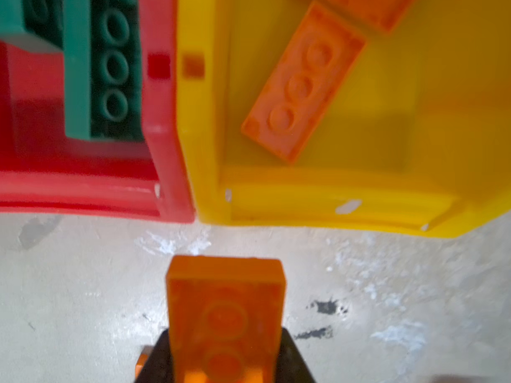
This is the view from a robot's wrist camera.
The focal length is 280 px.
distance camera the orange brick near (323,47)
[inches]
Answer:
5.3
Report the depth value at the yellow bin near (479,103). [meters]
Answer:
0.108
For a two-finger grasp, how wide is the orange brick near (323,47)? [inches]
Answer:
1.2
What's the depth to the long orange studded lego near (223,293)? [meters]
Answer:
0.074
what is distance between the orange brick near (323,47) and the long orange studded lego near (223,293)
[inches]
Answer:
4.7
